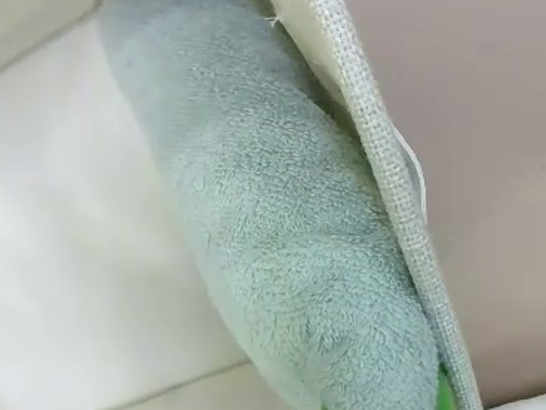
| true distance the surface at 382,168 to the light teal cone towel at 290,265 | 1.3 inches |
| sensor-to-surface at 226,110 distance | 6.3 inches |
| the surface at 417,129 → the surface at 226,110 length | 5.0 inches |
| the light teal cone towel at 290,265 depth from viewpoint | 5.2 inches |
